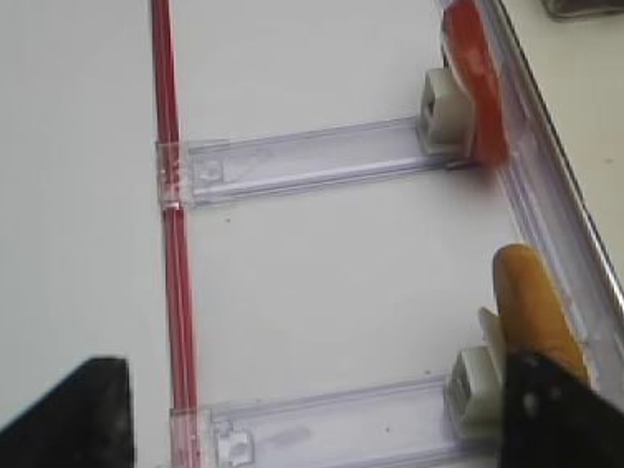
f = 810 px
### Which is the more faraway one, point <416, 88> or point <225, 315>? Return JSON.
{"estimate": "point <416, 88>"}

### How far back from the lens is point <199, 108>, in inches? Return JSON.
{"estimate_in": 16.9}

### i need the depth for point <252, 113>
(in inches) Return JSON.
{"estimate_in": 16.7}

